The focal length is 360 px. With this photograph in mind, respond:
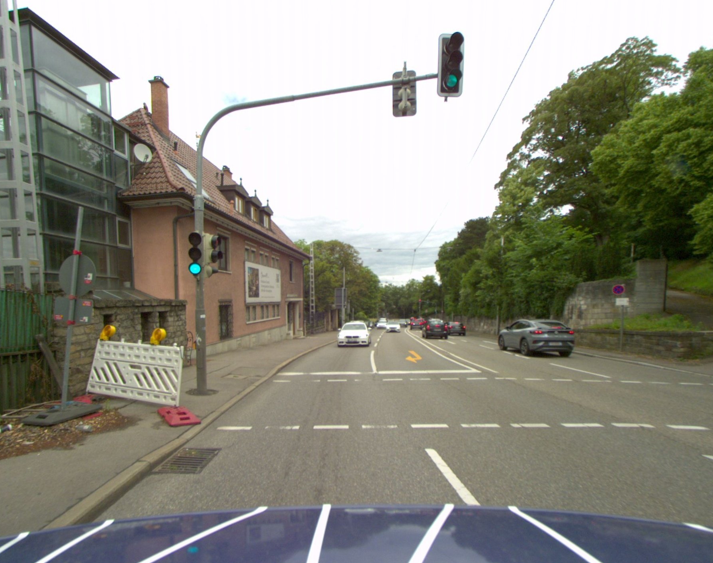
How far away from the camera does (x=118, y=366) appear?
590 cm

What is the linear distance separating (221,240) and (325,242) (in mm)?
40125

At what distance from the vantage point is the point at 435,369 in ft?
37.9

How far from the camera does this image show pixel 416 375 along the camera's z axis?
10.6m

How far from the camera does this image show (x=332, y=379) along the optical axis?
9.88 metres

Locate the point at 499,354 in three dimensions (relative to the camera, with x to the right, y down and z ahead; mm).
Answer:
(6581, 3463, 17227)

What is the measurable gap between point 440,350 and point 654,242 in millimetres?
47458

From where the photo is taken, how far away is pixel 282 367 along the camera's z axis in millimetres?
11707

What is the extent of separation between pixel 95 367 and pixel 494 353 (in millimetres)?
15833

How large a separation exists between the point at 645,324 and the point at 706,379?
5721 mm

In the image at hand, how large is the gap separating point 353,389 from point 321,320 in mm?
29277

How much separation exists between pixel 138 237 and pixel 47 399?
8.08 m

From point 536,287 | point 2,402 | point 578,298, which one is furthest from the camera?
point 536,287

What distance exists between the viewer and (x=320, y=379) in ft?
33.2

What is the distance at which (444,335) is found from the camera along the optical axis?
92.2 feet

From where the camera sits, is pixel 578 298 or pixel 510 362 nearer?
pixel 510 362

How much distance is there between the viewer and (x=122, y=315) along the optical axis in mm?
7287

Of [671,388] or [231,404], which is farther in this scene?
[671,388]

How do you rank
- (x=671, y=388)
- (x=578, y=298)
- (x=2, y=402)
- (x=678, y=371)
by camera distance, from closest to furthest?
1. (x=2, y=402)
2. (x=671, y=388)
3. (x=678, y=371)
4. (x=578, y=298)

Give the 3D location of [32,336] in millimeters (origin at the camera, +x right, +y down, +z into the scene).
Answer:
(-5020, 835, 5130)

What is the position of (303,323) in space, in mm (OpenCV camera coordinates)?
(-4491, 3514, 29456)

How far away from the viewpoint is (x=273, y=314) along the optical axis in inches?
864

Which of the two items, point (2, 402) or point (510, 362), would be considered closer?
point (2, 402)
